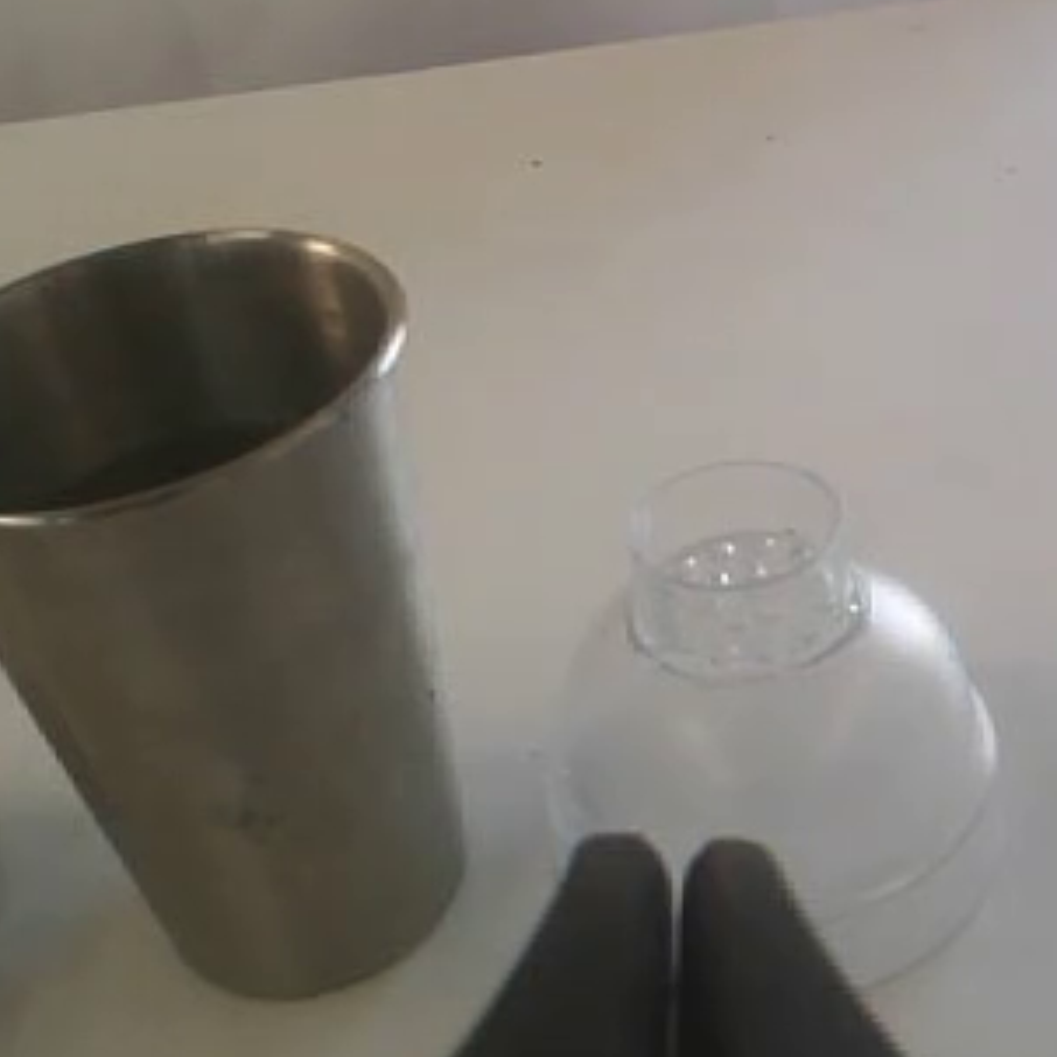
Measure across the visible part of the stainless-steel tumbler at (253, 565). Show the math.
True size ≈ 13.7 cm
Edge pixels: (50, 270), (460, 867)
Size in the image = √((460 − 50)² + (867 − 270)²) = 724 px
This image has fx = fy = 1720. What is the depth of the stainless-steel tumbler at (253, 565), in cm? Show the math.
Distance from the camera = focal length × true size / size in the image = 1720 × 13.7 / 724 = 32.5 cm
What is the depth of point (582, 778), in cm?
35.6
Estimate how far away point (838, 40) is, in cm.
70.4
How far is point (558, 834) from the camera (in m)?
0.361
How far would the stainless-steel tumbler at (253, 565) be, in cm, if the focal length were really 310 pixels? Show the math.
Distance from the camera = focal length × true size / size in the image = 310 × 13.7 / 724 = 5.9 cm
